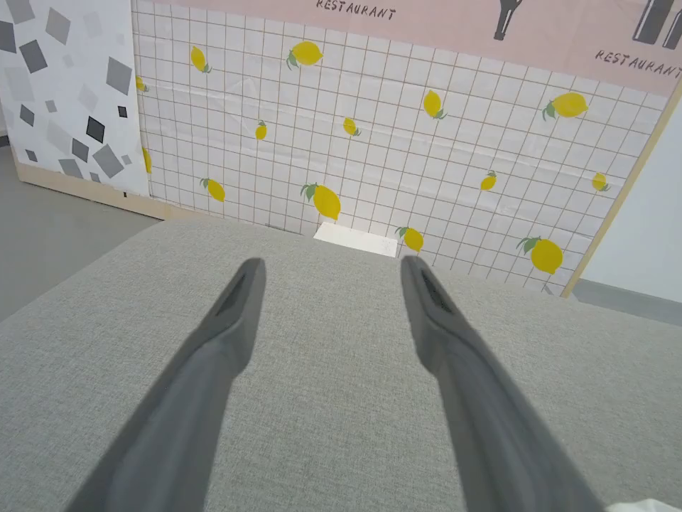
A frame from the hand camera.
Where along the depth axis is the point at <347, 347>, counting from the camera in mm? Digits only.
294
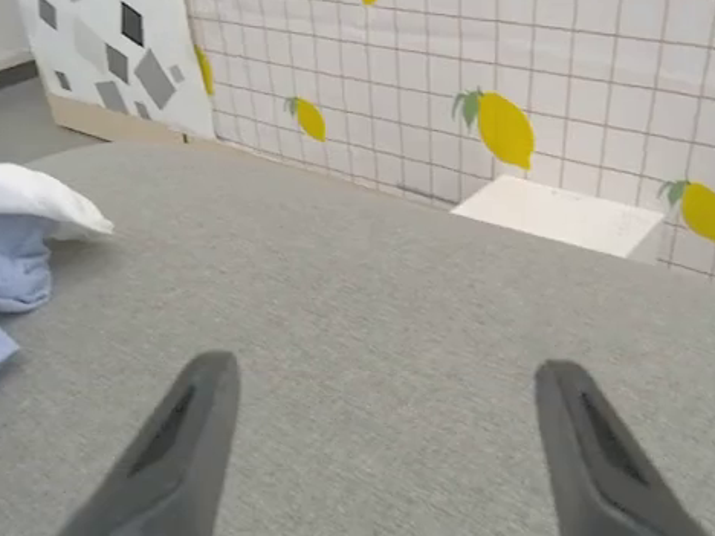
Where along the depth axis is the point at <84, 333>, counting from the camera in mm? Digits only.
349
